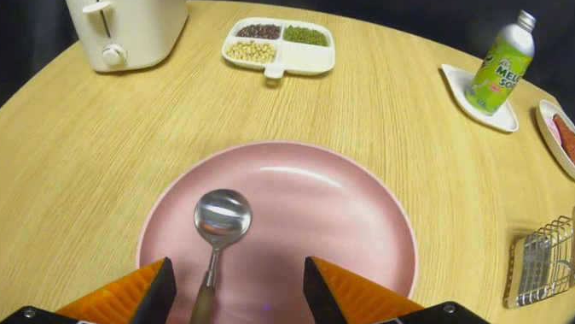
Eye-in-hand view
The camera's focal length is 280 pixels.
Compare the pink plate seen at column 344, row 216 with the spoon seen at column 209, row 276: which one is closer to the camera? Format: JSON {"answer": "spoon"}
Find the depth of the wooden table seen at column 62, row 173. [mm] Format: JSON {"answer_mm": 225}
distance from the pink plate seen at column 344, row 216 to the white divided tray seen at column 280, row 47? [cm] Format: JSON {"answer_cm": 28.7}
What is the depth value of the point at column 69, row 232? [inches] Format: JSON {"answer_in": 7.5}
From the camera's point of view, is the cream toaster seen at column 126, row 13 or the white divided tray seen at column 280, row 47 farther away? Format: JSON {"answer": "white divided tray"}
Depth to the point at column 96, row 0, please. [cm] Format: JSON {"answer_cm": 22.0}
